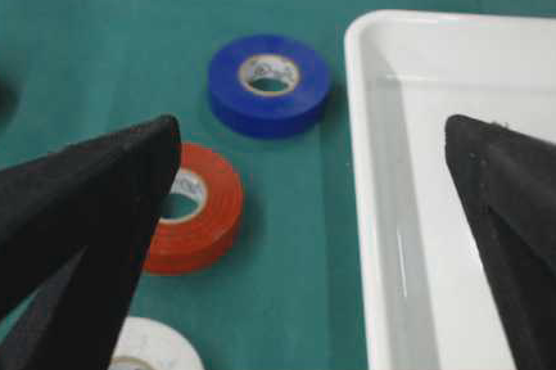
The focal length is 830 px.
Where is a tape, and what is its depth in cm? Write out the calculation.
Location: (267, 81)
Edges: (208, 86), (329, 86)
Apparent size = 329 − 208 = 121 px
Physical size ≈ 7.0 cm
Depth = focal length × physical size / apparent size = 830 × 7.0 / 121 = 48.0 cm
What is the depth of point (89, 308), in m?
0.122
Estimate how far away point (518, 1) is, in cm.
60.6
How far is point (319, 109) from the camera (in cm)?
48.6
